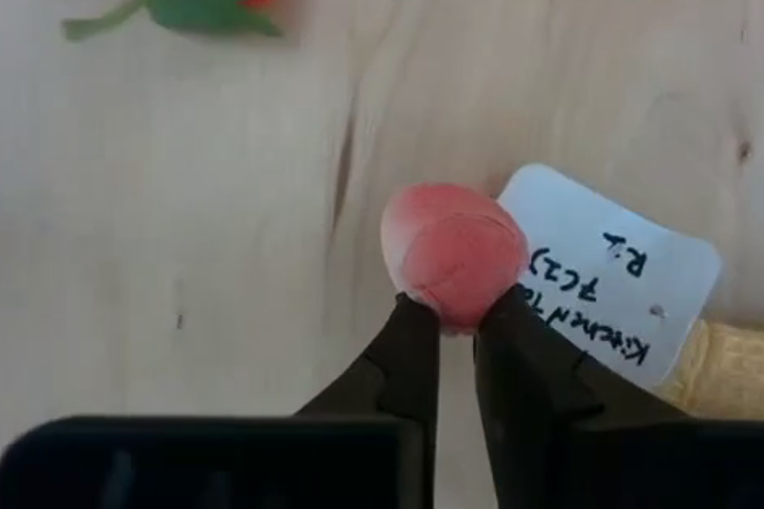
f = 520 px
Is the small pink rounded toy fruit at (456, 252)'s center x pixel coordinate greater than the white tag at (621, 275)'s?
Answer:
no
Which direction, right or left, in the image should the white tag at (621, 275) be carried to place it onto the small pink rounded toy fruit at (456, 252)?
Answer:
left
